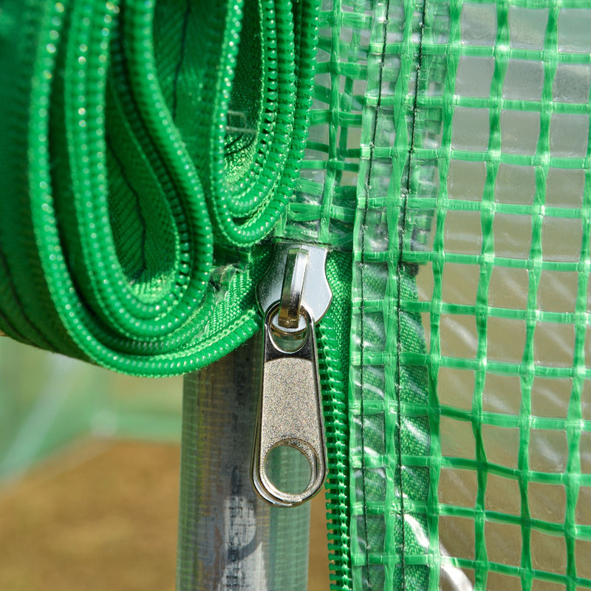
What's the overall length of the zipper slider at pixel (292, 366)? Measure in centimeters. approximately 4.2 centimeters
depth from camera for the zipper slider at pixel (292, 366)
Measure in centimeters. approximately 19.3 centimeters
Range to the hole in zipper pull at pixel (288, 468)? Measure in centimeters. approximately 20.5 centimeters
